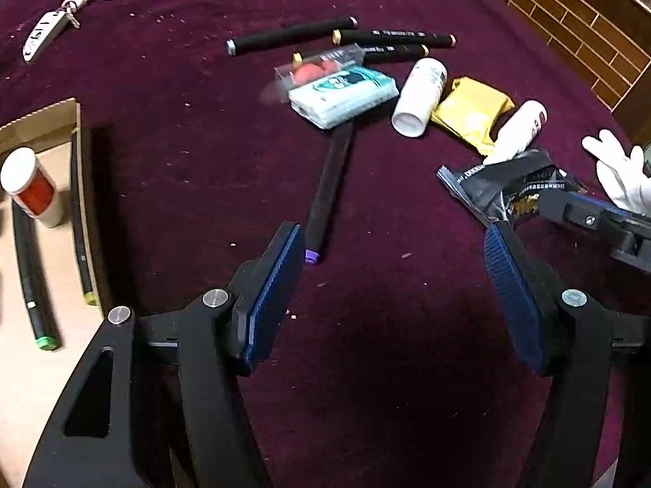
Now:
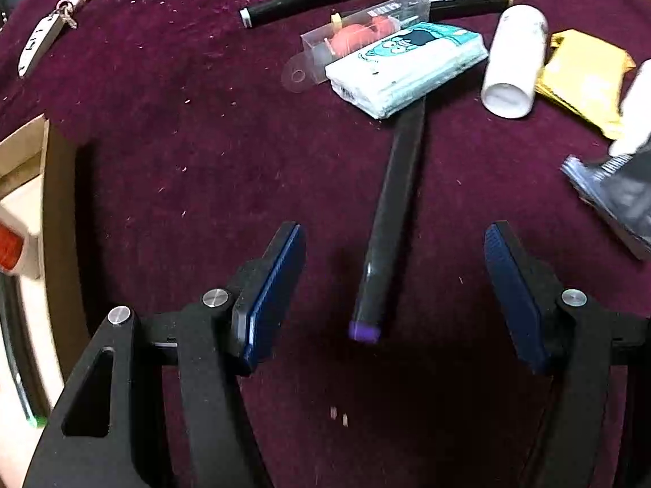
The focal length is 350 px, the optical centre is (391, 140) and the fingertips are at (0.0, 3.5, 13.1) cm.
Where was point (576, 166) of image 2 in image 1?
[445, 172]
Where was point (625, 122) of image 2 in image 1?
[496, 145]
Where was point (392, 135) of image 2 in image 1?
[330, 141]
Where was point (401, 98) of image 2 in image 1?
[338, 117]
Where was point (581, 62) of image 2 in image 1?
[470, 101]
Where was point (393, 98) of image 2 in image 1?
[333, 116]
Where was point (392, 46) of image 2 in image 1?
[335, 82]
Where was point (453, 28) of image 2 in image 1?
[377, 73]
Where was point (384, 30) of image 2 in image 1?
[330, 69]
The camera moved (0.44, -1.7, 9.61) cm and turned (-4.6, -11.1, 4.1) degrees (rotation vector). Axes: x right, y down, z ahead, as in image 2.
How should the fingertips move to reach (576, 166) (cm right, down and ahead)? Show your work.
In image 1: (445, 172)
Lens distortion: too large to triangulate
Depth by eye: about 15.3 cm
Right of the camera: about 9.0 cm
Down from the camera: about 1.3 cm
From the fingertips = (right, down, depth) - fingertips = (9.0, 1.3, 15.3) - (0.0, 3.5, 13.1) = (9.0, -2.2, 2.2) cm
Between the fingers? no
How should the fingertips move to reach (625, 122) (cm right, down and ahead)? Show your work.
In image 1: (496, 145)
Lens distortion: too large to triangulate
Depth by eye: about 18.2 cm
Right of the camera: about 14.5 cm
Down from the camera: about -1.1 cm
From the fingertips = (right, down, depth) - fingertips = (14.5, -1.1, 18.2) - (0.0, 3.5, 13.1) = (14.5, -4.6, 5.1) cm
Between the fingers? no
